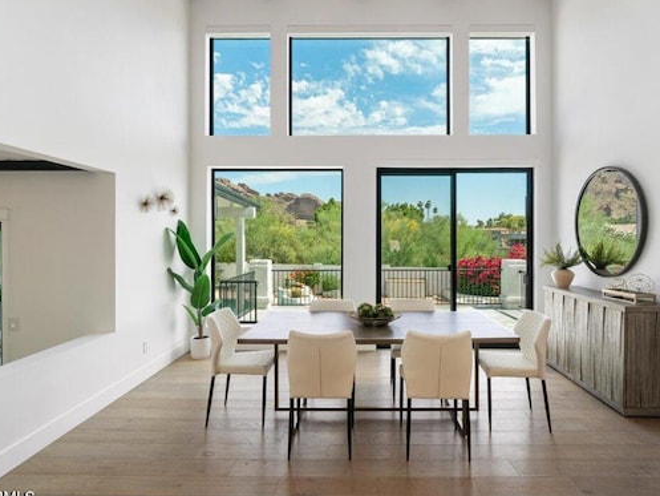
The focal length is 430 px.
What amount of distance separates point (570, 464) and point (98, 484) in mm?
2995

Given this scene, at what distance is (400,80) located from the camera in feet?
19.5

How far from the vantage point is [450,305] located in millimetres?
5918

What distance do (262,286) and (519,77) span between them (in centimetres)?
472

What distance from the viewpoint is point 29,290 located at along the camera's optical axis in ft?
13.7

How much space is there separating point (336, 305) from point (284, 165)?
2.32 metres

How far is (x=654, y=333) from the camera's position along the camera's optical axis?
10.9 ft

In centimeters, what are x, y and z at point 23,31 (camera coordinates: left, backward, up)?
(205, -301, 146)

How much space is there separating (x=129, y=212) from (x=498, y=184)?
4.62 meters

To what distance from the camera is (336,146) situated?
5.85 m

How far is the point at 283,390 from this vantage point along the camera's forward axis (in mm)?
4362

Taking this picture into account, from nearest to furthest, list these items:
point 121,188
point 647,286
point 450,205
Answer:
point 647,286, point 121,188, point 450,205

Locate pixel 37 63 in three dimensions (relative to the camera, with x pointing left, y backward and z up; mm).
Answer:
(2050, -3158, 1307)

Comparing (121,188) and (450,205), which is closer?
(121,188)

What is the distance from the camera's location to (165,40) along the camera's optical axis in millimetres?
5205

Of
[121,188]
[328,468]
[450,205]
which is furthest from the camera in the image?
[450,205]

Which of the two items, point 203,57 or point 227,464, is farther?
point 203,57

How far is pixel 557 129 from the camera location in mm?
5435

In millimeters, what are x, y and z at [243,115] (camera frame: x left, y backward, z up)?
(1199, -6078, 1875)

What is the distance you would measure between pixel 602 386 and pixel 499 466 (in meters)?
1.65

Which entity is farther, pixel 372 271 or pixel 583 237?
pixel 372 271

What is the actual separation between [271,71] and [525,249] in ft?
14.2

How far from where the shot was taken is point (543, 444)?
3.01m
